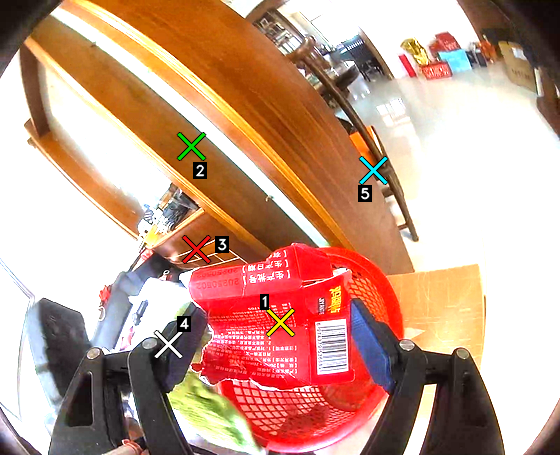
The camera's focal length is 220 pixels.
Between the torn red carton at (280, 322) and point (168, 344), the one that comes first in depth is point (168, 344).
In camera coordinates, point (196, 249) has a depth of 78.4cm.
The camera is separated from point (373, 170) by 74.7cm.
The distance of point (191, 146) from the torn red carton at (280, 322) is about 51.0cm.
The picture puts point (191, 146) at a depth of 47.0cm.
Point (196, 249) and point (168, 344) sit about 76.0cm from each other.
